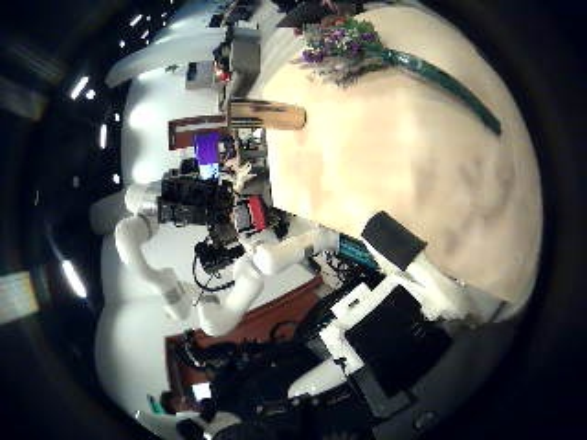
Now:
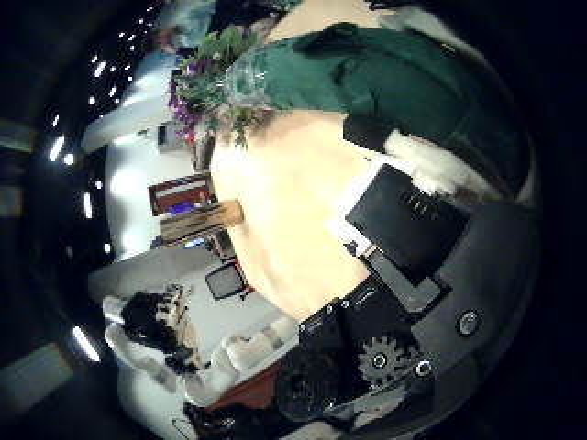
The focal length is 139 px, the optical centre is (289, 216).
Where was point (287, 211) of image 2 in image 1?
[368, 110]
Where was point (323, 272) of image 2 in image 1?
[391, 154]
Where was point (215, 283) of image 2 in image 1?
hidden
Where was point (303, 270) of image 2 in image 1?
[370, 158]
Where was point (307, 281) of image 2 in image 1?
[370, 168]
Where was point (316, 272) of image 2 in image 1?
[384, 156]
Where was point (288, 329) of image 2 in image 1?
[321, 238]
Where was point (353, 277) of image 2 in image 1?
[416, 154]
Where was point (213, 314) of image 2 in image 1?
hidden
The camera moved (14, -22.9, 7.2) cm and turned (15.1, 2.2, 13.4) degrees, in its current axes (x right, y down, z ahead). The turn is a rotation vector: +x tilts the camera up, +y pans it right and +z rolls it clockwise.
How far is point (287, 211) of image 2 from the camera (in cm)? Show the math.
Same point in image 1: (368, 110)
Lens distortion: too large to triangulate
Depth by eye ≈ 27.8 cm
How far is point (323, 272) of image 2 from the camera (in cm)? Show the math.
Same point in image 1: (391, 154)
Lens distortion: too large to triangulate
Depth by eye ≈ 24.1 cm
